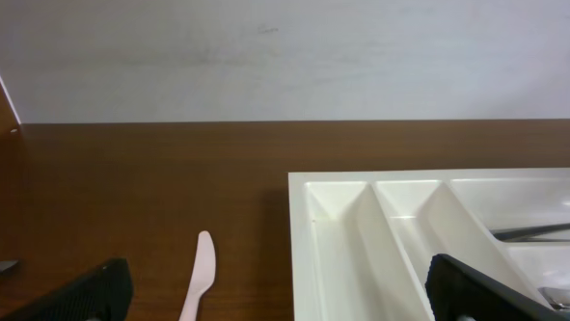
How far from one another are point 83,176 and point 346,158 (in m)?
0.39

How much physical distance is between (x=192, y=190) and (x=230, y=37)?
285mm

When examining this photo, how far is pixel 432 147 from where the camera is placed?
20.31 inches

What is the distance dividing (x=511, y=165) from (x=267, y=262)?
0.40 metres

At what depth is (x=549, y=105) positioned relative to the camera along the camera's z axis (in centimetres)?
60.5

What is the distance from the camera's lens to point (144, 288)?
0.28m

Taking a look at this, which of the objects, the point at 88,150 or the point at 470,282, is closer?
the point at 470,282

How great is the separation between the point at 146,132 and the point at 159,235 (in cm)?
29.9

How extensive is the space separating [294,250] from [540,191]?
0.31 m

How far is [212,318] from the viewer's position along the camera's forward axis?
259 mm

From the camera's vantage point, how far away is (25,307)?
63 mm

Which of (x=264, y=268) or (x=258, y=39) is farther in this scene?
(x=258, y=39)

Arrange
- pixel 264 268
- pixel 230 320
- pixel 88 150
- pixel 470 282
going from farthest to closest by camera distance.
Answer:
pixel 88 150
pixel 264 268
pixel 230 320
pixel 470 282

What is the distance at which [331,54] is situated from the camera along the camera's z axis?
559 mm

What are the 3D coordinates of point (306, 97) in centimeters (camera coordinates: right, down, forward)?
(4.0, -11.9, 59.7)

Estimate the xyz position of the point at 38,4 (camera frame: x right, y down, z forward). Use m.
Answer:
(-0.417, -0.264, 0.520)

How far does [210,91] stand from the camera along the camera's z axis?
1.932 ft

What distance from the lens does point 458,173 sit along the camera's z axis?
0.36 meters

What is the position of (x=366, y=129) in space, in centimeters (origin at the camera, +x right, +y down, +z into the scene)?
(14.9, -5.7, 57.9)

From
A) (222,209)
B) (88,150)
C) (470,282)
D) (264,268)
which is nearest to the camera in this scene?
(470,282)

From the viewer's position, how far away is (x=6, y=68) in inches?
22.42

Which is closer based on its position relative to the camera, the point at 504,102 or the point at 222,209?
the point at 222,209

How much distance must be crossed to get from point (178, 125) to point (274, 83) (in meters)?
0.20
